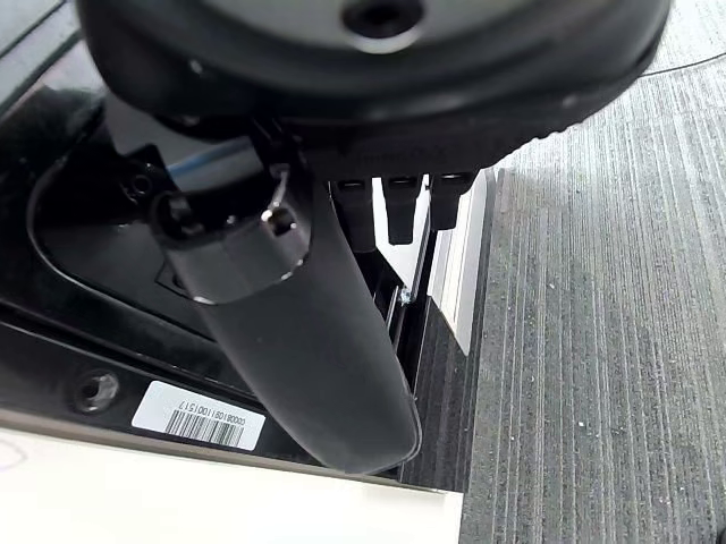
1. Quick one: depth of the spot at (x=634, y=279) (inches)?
23.7in
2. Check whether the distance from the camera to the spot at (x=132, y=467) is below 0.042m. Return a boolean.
false
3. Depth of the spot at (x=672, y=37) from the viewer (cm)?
80.2cm
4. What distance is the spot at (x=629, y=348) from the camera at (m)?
0.548m
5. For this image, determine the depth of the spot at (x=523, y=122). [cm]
5.3cm
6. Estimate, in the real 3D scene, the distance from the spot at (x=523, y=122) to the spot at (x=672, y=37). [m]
1.188m
